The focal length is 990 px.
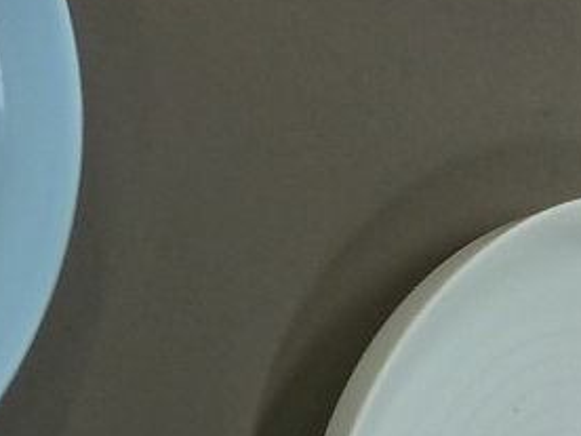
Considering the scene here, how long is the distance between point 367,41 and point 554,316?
96 mm

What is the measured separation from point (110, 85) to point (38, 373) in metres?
0.066

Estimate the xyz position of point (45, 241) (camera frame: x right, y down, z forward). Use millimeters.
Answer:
(-48, 5, 193)

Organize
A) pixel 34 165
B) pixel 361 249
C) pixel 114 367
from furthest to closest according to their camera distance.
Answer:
pixel 361 249, pixel 114 367, pixel 34 165

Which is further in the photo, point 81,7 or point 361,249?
point 361,249

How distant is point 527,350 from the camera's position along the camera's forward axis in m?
0.287

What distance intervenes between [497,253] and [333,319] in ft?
0.155

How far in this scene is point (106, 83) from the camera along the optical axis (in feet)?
0.717

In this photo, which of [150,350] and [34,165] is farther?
[150,350]

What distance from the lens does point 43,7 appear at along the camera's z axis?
189 mm

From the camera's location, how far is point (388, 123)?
0.261 metres

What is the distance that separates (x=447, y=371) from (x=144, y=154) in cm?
10.3

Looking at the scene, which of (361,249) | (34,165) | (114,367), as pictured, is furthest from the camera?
(361,249)

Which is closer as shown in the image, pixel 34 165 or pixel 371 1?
pixel 34 165

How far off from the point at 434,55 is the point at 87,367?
0.122 m

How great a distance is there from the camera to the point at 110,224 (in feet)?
0.730

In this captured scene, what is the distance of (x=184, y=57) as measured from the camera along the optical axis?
0.749ft

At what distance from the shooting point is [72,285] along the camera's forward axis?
0.718 ft

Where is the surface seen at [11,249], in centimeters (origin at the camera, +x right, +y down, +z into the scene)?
(-5.5, 0.6, 19.2)

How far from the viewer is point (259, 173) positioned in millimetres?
242

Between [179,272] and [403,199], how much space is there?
0.066 meters

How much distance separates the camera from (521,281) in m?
0.282

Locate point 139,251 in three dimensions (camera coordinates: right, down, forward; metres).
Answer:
(-0.035, 0.008, 0.227)
